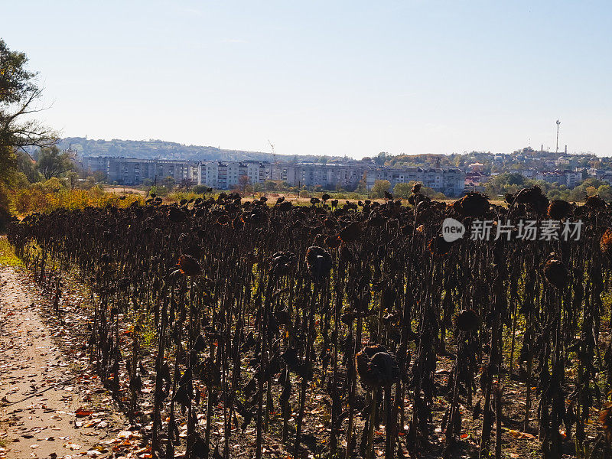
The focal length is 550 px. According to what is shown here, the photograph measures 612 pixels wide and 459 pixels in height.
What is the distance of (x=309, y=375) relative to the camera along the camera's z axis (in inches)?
227

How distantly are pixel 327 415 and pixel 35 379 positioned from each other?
535 centimetres

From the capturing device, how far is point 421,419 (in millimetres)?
5496

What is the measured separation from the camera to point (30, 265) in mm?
23312

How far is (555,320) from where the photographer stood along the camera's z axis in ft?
17.2

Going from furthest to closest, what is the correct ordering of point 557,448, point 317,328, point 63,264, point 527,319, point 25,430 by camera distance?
point 63,264
point 317,328
point 527,319
point 25,430
point 557,448

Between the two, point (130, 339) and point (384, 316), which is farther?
point (130, 339)

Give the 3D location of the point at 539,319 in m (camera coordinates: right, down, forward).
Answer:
(3.59, 1.38, 8.48)

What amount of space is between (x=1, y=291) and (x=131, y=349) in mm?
9916

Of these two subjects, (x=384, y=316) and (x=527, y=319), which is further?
(x=527, y=319)

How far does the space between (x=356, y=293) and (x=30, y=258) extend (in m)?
22.6

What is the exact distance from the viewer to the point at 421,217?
25.2 feet

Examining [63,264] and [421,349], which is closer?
[421,349]

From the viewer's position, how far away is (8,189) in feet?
157

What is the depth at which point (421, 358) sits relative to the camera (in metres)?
5.23

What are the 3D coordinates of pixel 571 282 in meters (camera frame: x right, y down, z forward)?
(3.42, 0.69, 7.12)

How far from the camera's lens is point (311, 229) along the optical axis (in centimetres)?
888

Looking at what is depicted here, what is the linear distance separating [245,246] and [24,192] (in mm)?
44887

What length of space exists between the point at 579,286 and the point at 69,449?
6.43 m

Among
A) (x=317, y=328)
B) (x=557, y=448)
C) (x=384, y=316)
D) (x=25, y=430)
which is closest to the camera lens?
(x=557, y=448)

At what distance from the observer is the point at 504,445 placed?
6277mm

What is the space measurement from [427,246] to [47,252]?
910 inches

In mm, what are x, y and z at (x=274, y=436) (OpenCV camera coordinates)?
(-390, 2544, 6777)
